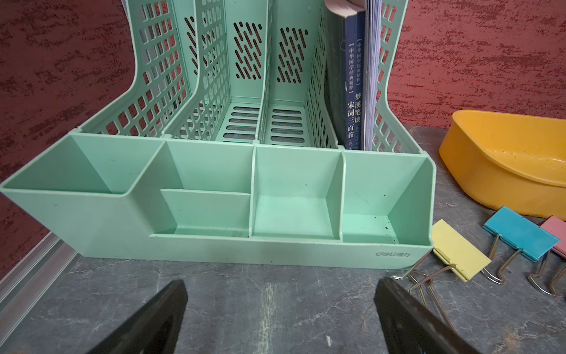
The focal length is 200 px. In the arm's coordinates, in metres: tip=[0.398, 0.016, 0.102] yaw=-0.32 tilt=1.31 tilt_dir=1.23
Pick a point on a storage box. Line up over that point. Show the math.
Storage box: pixel (490, 171)
Spot straight below the gripper: (272, 337)
Offset right in the picture ≈ 0.263 m
Offset up in the picture ≈ 0.146 m
Picture right, in the arm's axes = (cos(yaw), sin(yaw)) = (cos(-0.32), sin(-0.32)) = (0.949, -0.315)
Picture up, in the arm's axes = (-sin(yaw), cos(yaw)) = (0.315, 0.949)
Move = offset right * picture right + offset up * picture up = 0.263 * (0.949, -0.315) + 0.146 * (0.315, 0.949) = (0.296, 0.056) m
Goal = tip + move = (0.398, 0.016) + (0.296, 0.056) = (0.694, 0.072) m
Distance to move = sqrt(0.296^2 + 0.056^2) = 0.301 m
Already lined up (within 0.02 m)? 0.301 >= 0.02, so no
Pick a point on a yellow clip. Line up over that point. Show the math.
Yellow clip: pixel (460, 254)
Spot straight below the gripper: (272, 337)
Offset right in the picture ≈ 0.184 m
Offset up in the picture ≈ 0.059 m
Picture right, in the arm's axes = (cos(yaw), sin(yaw)) = (cos(-0.32), sin(-0.32)) = (0.949, -0.315)
Picture up, in the arm's axes = (-sin(yaw), cos(yaw)) = (0.315, 0.949)
Move = offset right * picture right + offset up * picture up = 0.184 * (0.949, -0.315) + 0.059 * (0.315, 0.949) = (0.193, -0.002) m
Goal = tip + move = (0.398, 0.016) + (0.193, -0.002) = (0.591, 0.014) m
Distance to move = sqrt(0.193^2 + (-0.002)^2) = 0.193 m
Already lined up (within 0.02 m)? 0.193 >= 0.02, so no
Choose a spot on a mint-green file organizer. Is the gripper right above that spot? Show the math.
Mint-green file organizer: pixel (215, 245)
Spot straight below the gripper: (272, 337)
Offset right in the picture ≈ -0.052 m
Offset up in the picture ≈ 0.053 m
Picture right, in the arm's axes = (cos(yaw), sin(yaw)) = (cos(-0.32), sin(-0.32)) = (0.949, -0.315)
Picture up, in the arm's axes = (-sin(yaw), cos(yaw)) = (0.315, 0.949)
Move = offset right * picture right + offset up * picture up = -0.052 * (0.949, -0.315) + 0.053 * (0.315, 0.949) = (-0.033, 0.067) m
Goal = tip + move = (0.398, 0.016) + (-0.033, 0.067) = (0.365, 0.083) m
Distance to move = sqrt((-0.033)^2 + 0.067^2) = 0.075 m
Lined up (within 0.02 m)? 0.075 >= 0.02, so no
